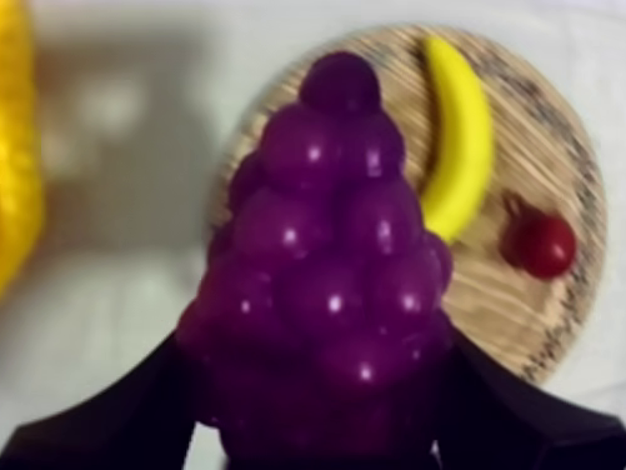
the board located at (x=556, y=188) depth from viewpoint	14.1 inches.
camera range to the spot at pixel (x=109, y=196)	12.5 inches.
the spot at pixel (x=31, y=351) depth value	12.8 inches.
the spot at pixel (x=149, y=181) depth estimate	12.6 inches.
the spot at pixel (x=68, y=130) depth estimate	12.0 inches.
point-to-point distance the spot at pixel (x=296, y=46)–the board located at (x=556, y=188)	9.2 inches.
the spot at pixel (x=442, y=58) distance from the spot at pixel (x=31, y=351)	14.7 inches.
